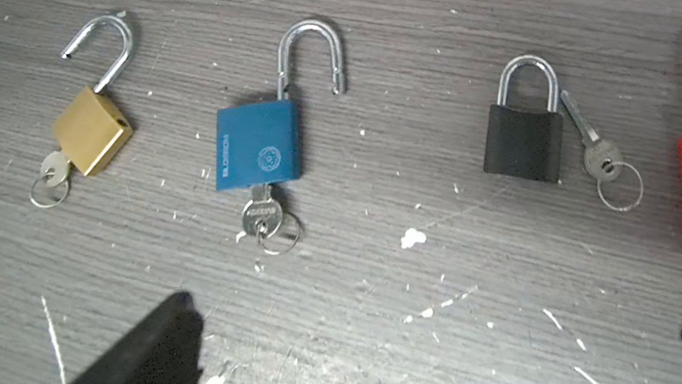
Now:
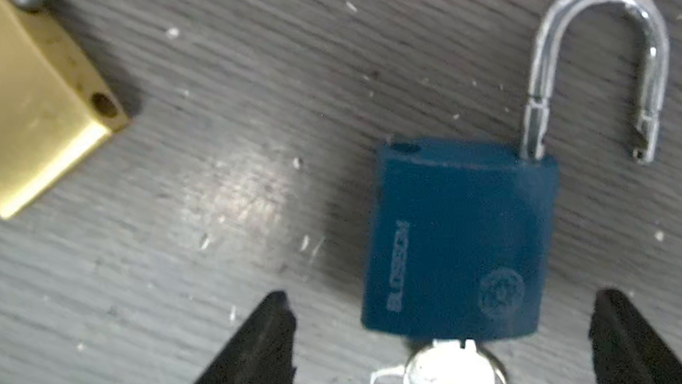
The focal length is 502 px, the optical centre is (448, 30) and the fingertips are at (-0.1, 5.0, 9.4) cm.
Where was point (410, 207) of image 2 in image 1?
[227, 127]
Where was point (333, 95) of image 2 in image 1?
[210, 102]
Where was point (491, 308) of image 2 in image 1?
[265, 166]
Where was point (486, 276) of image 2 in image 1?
[261, 150]
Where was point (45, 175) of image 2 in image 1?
[101, 153]
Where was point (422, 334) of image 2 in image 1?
[239, 186]
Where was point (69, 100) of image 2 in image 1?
[110, 120]
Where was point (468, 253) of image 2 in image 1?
[252, 142]
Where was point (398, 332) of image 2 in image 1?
[228, 186]
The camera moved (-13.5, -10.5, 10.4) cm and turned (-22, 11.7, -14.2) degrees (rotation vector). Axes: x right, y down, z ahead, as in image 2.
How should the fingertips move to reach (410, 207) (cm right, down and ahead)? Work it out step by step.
Same point in image 1: (227, 127)
Lens distortion: small
With the camera's turn undone = (227, 127) rotated by (22, -11.7, 14.2) degrees = (89, -148)
Parallax in y = -148 − 207 = -355 px
Pixels from centre = -148 − 30 = -178 px
Depth = (focal length × move down − pixels from centre × move ahead) / parallax = (502 × (-10.5) − (-178) × 10.4) / (-355) = (-5271 − (-1851.2)) / (-355) = -3419.8 / (-355) = 9.6 cm
Right of the camera ≈ -0.7 cm
Down from the camera ≈ 3.2 cm
From the fingertips = (right, down, depth) − fingertips = (-0.7, 3.2, 9.6) − (-0.1, 5.0, 9.4) = (-0.6, -1.8, 0.2) cm
Between the fingers? maybe
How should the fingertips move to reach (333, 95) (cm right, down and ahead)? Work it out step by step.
Same point in image 1: (210, 102)
Lens distortion: small
With the camera's turn undone = (210, 102) rotated by (22, -11.7, 14.2) degrees = (67, -184)
Parallax in y = -184 − 95 = -279 px
Pixels from centre = -184 − 30 = -214 px
Depth = (focal length × move down − pixels from centre × move ahead) / parallax = (502 × (-10.5) − (-214) × 10.4) / (-279) = (-5271 − (-2225.6)) / (-279) = -3045.4 / (-279) = 10.9 cm
Right of the camera = (x − centre x) × depth / focal length = (333 − 448) × 10.9 / 502 = -2.5 cm
Down from the camera = (y − centre y) × depth / focal length = (95 − 30) × 10.9 / 502 = 1.4 cm
From the fingertips = (right, down, depth) − fingertips = (-2.5, 1.4, 10.9) − (-0.1, 5.0, 9.4) = (-2.4, -3.6, 1.5) cm
Between the fingers? no
